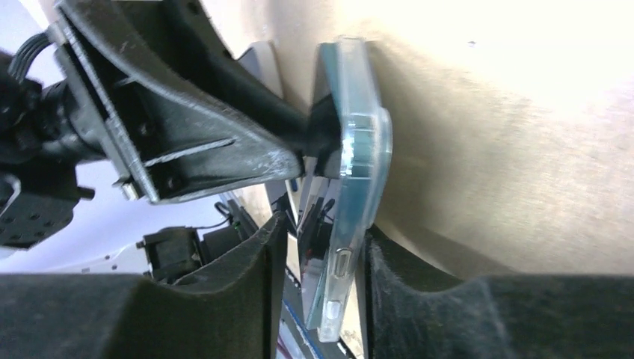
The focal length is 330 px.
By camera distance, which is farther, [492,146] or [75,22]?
[75,22]

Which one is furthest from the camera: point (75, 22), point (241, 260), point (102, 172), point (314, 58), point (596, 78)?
point (102, 172)

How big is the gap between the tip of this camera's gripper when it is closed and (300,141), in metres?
0.05

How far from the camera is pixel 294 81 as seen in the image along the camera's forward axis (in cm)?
20.5

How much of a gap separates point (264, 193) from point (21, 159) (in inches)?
8.12

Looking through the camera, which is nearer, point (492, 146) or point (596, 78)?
point (596, 78)

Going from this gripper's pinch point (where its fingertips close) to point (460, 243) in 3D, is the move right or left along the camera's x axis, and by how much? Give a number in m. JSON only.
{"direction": "right", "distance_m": 0.052}

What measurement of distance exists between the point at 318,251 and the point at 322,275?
1.0 centimetres

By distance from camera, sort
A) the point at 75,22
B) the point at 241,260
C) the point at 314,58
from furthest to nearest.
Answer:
the point at 314,58 → the point at 75,22 → the point at 241,260

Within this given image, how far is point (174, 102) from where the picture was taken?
0.15m

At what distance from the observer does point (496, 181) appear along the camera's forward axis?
9.7cm

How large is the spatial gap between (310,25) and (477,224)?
0.13m

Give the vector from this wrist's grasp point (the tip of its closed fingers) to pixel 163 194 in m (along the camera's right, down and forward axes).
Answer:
(-0.080, -0.010, 0.016)

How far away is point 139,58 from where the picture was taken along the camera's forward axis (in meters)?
0.14

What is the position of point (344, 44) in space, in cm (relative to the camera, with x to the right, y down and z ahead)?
(0.8, -5.4, 12.4)

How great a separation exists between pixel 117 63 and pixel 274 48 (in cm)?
10.8

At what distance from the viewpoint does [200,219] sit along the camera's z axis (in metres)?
0.75

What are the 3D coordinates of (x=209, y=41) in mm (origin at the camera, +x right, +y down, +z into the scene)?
(-63, -80, 179)

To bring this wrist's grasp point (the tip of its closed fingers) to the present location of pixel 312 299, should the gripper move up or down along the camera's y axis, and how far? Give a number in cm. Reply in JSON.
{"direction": "down", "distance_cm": 3.8}

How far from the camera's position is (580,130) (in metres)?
0.07

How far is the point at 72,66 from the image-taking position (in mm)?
149

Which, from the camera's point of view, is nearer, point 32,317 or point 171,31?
point 32,317

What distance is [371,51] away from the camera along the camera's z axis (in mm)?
130

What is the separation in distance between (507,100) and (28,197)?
27.9cm

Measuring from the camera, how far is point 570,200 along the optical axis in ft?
0.26

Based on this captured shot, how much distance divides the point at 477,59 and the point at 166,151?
14.5 centimetres

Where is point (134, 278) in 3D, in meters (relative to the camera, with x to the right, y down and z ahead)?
(-0.020, 0.010, 0.035)
